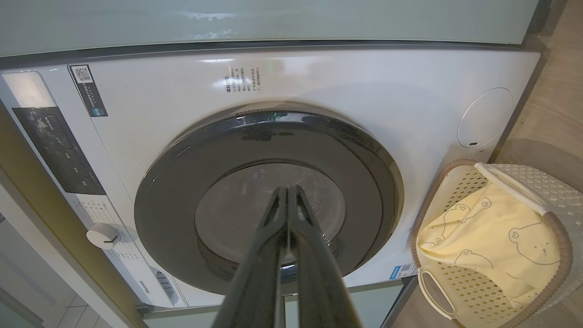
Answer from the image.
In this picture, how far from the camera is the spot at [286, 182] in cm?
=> Roughly 40.6 cm
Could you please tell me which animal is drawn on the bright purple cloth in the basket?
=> The cloth in the basket is actually pale yellow rather than purple, and the drawings on it look like bears.
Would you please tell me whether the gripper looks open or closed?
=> The gripper looks closed, with its fingers together at the tips.
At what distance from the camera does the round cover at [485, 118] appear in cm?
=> Roughly 37.1 cm
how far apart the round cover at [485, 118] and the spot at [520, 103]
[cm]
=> Roughly 8.6 cm
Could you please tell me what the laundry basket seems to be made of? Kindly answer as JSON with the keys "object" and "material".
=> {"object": "laundry basket", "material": "plastic"}
